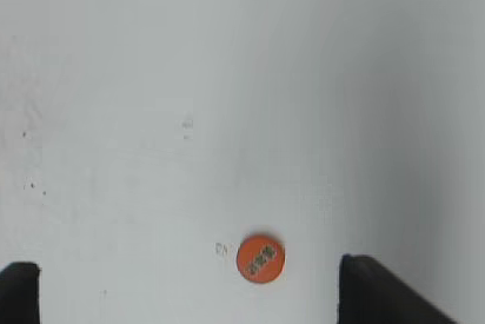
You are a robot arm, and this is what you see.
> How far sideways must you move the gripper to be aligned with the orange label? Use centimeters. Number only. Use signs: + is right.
4.6
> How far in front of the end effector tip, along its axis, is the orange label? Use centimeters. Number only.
19.7
